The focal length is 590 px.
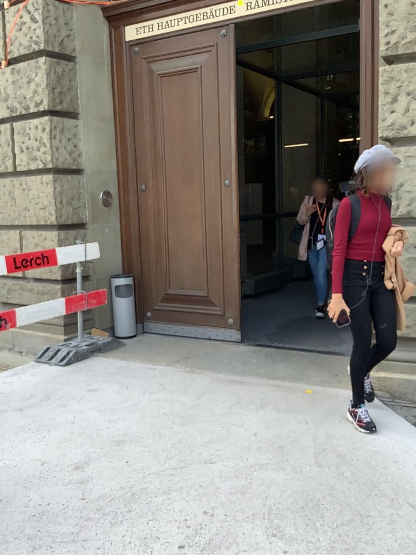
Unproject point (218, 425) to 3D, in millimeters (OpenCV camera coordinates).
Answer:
(66, 908, 3648)

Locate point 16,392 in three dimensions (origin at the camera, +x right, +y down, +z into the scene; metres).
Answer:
(-1.40, 0.83, 4.30)

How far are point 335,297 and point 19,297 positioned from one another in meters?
2.78

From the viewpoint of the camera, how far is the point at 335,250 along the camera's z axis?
3.47 metres

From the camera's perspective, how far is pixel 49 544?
8.17 feet

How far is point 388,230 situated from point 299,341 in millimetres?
1716

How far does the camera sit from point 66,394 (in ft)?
13.9

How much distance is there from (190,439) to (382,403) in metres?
1.30

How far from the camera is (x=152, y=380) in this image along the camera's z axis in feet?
14.7

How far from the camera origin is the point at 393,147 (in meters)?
3.81

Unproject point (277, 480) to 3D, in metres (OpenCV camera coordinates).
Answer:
(0.34, 1.01, 2.96)

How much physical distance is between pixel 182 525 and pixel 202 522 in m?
0.09

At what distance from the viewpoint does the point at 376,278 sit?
349cm

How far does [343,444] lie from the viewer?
10.9 feet

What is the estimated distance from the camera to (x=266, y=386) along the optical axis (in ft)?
14.0

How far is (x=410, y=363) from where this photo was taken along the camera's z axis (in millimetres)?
4023
